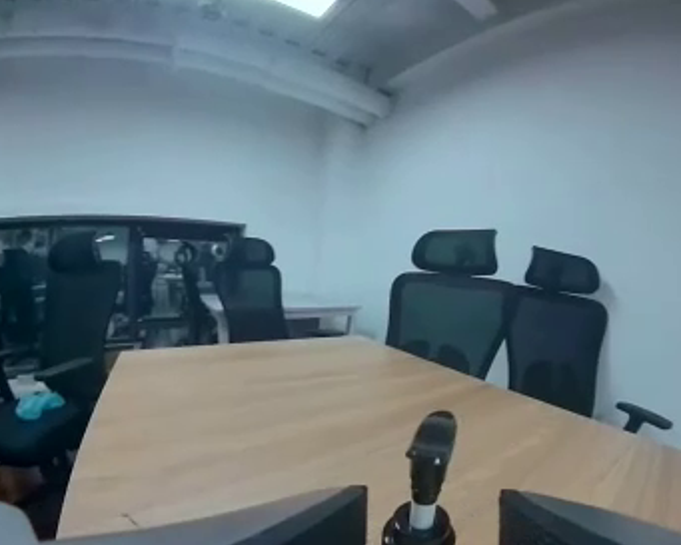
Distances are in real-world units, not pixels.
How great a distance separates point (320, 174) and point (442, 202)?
129.6cm

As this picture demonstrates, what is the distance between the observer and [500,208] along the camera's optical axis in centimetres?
123.7

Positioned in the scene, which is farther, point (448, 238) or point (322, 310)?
point (322, 310)

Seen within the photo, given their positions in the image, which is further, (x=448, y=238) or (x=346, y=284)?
(x=346, y=284)

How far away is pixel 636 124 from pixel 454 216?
89.9 centimetres

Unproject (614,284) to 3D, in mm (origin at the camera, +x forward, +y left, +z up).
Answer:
(758, -903, 16)

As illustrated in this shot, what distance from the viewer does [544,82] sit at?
1091mm

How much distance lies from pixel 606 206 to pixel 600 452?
96.4 centimetres

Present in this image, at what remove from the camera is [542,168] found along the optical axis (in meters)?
1.072

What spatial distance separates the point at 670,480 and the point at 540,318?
2.506ft

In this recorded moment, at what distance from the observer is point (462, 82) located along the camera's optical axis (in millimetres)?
1537

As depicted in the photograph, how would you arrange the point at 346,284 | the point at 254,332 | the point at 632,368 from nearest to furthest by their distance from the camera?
the point at 632,368 → the point at 254,332 → the point at 346,284

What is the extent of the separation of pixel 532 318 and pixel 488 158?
842 millimetres

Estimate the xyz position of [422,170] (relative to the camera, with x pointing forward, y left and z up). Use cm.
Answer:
(172.1, -43.8, 59.7)

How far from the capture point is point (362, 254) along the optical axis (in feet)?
7.011

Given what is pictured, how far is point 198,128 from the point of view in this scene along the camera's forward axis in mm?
2146

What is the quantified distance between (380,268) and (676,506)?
184.7 centimetres

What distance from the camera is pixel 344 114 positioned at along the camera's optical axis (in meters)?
2.222

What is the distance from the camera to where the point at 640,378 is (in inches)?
24.19

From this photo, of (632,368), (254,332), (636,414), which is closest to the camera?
(636,414)

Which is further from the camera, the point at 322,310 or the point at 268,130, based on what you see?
the point at 268,130

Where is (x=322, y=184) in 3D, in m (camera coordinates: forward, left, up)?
(2.553, 0.156, 0.702)

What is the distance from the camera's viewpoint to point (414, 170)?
178.1 cm
